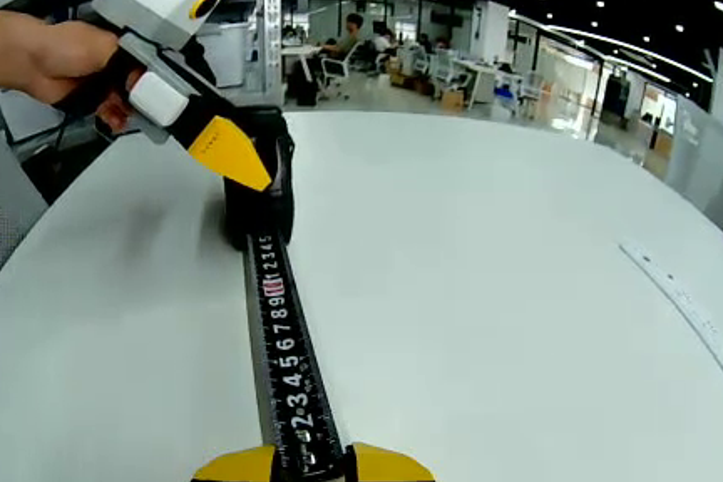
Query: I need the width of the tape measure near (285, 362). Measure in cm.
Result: 2.5 centimetres, roughly.
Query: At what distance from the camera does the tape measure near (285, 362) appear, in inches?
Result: Roughly 5.7 inches from the viewpoint.
